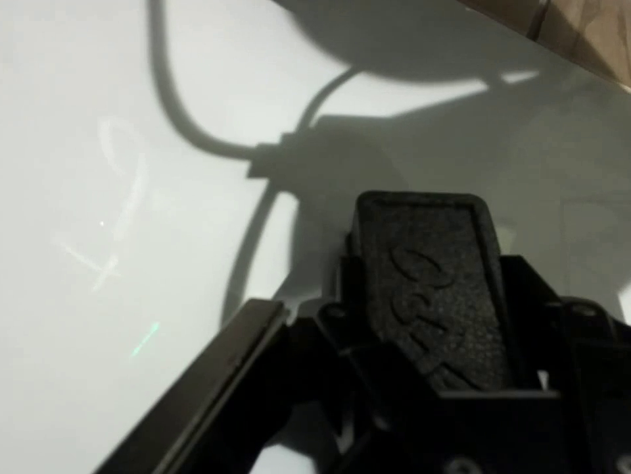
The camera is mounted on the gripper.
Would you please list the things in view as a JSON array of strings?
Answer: ["black textured block", "black gripper", "white surface", "shadows", "small green mark", "brown area at the top right corner"]
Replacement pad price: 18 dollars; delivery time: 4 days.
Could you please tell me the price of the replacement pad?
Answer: 18 dollars
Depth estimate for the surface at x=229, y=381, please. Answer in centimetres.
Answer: 10 centimetres
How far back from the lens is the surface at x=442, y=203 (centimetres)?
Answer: 17 centimetres
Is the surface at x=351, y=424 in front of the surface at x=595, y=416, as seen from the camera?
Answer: no
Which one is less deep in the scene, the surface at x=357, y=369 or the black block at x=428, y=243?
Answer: the surface at x=357, y=369
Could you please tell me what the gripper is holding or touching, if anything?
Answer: A black textured block
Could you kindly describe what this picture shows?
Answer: A black gripper has a dark, rough-textured piece with raised markings between its jaws, above a glossy white surface crossed by shadows.
